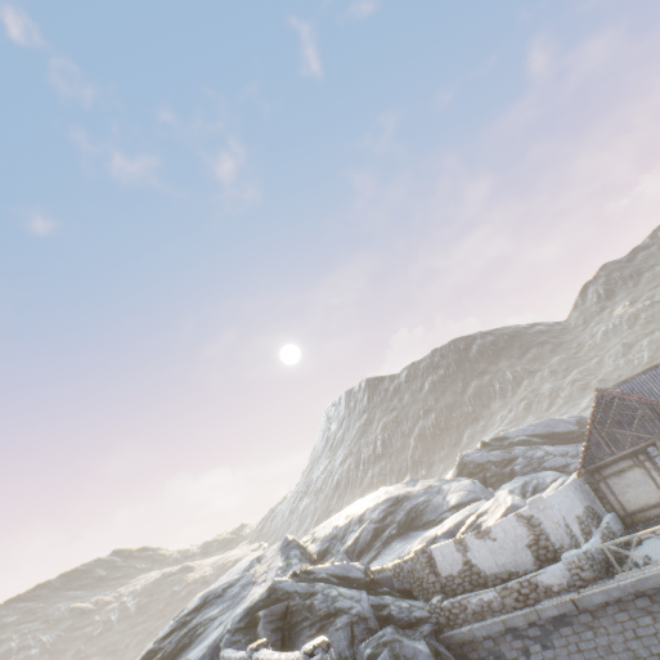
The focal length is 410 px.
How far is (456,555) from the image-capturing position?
18728 mm

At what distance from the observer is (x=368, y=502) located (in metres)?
34.4

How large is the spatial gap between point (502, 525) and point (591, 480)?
19.2 feet

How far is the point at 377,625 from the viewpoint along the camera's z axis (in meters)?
17.8

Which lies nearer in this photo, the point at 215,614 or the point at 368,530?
the point at 215,614

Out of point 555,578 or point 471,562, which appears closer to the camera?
point 555,578

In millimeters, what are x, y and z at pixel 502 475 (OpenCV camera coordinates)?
(15281, 12953, 36387)

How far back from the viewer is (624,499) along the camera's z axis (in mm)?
19102

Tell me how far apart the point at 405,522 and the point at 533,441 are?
16519 mm

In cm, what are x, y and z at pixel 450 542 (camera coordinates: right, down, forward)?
(558, 982, 1895)

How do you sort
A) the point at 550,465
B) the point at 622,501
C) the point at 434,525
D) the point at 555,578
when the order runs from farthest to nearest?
the point at 550,465 > the point at 434,525 > the point at 622,501 > the point at 555,578

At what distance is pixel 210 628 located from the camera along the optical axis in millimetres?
22809

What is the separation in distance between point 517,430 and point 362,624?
29.2 m

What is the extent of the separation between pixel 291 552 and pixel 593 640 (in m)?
17.2

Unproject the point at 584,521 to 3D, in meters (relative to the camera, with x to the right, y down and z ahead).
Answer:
(11.23, 8.48, 18.09)

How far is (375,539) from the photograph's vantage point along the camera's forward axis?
2852 cm

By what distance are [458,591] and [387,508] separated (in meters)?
13.2

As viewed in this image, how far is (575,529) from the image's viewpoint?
17246 mm

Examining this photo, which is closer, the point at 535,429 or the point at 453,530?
the point at 453,530

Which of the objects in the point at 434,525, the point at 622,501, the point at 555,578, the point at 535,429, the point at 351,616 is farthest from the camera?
the point at 535,429

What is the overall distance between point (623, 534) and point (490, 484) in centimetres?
1965

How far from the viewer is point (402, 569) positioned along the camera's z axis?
68.5ft

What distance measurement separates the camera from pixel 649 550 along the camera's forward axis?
15.8 metres
